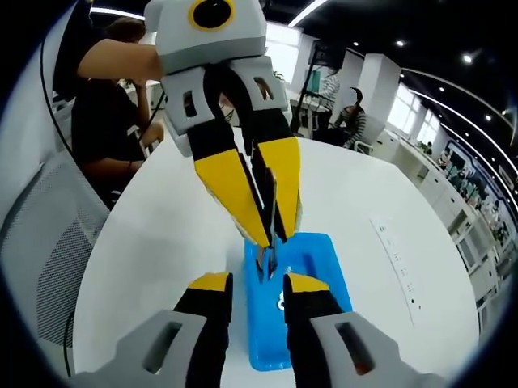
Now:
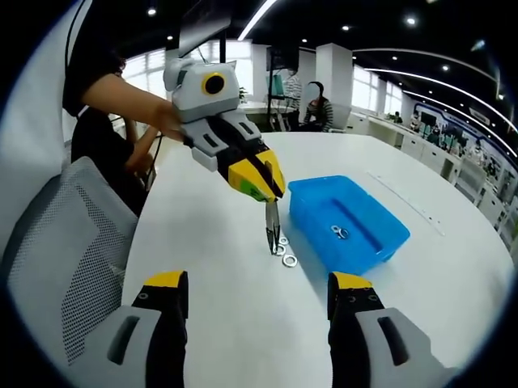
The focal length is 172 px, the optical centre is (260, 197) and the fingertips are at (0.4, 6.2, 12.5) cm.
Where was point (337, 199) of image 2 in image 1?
[310, 254]
